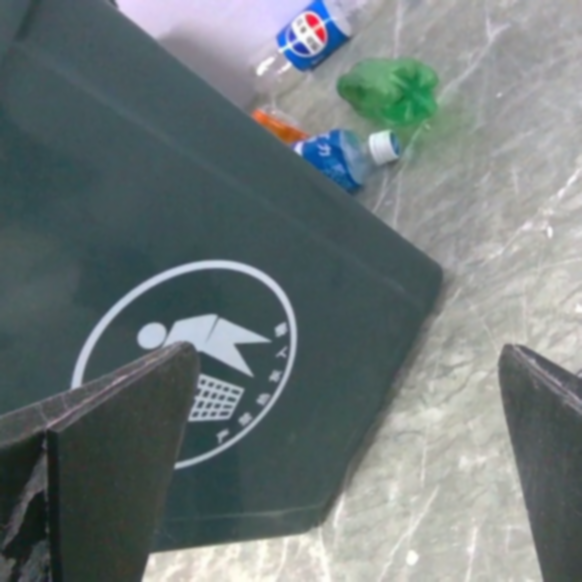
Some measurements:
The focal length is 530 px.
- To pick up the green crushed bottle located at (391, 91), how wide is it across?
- 0.059 meters
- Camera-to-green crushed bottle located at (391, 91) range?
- 0.473 meters
